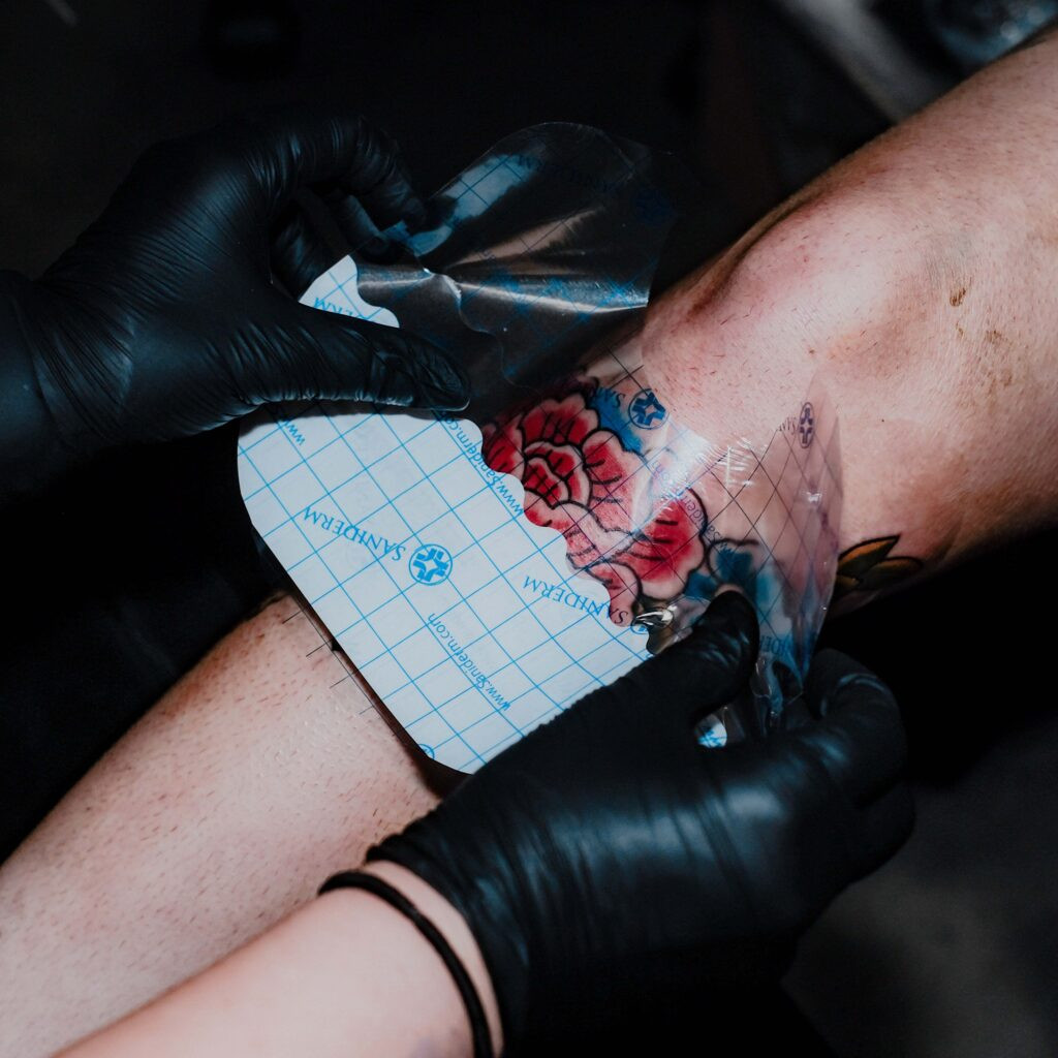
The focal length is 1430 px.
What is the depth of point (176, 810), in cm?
46.6
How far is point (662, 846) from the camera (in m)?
0.42
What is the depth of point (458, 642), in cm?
44.1
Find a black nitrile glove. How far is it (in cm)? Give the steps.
Pixel: (664, 838)
Opposite edges: (474, 935), (897, 719)
Size in the image = √((897 − 474)² + (935 − 719)²) = 475 px
Actual size ≈ 14.0 cm
Depth = focal length × actual size ÷ size in the image = 1430 × 14.0 ÷ 475 = 42.1 cm
